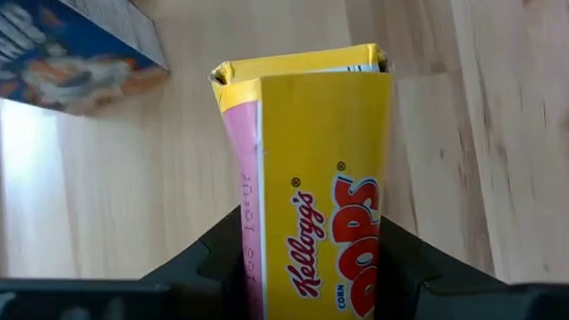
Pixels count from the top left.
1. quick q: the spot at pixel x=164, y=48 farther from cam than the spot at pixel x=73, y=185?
no
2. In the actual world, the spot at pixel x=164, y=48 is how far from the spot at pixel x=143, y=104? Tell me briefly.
About 4.1 cm apart.
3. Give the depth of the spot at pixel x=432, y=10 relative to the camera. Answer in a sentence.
I'd estimate 24.5 cm.
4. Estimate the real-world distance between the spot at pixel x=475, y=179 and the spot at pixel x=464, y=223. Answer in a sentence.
It's about 3.2 cm.
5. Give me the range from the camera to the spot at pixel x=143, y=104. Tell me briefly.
About 22.8 cm from the camera.
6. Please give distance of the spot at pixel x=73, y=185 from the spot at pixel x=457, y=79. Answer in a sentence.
It comes to 31.3 cm.
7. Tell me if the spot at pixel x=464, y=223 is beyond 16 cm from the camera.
yes
